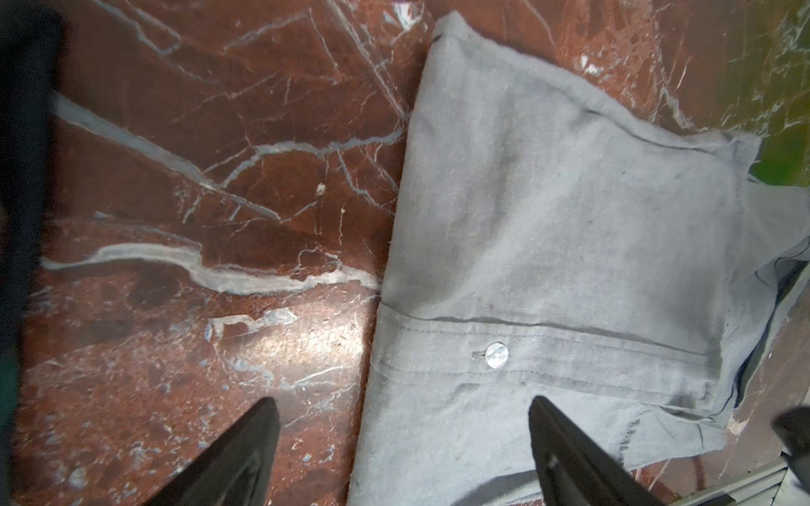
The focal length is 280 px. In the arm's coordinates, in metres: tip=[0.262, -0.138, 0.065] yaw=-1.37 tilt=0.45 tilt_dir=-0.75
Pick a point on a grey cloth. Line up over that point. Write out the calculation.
Grey cloth: at (592, 239)
Spot straight below the gripper: (359, 334)
Error right in the image ≈ 0.121 m
Error up in the image ≈ 0.045 m
Image right, in the arm's axes = (cos(yaw), sin(yaw)) = (cos(-1.37), sin(-1.37)) = (0.199, -0.980)
Image up, in the arm's axes = (-sin(yaw), cos(yaw)) = (0.980, 0.199)
Move = error right × image right + error up × image up = 0.121 × (0.199, -0.980) + 0.045 × (0.980, 0.199) = (0.068, -0.110) m
New position = tip + move = (0.262, -0.138) + (0.068, -0.110) = (0.330, -0.248) m
Length of the move = √(0.068² + (-0.110)²) = 0.129 m
Lined up before the move (within 0.02 m)? 0.129 ≥ 0.02, so no
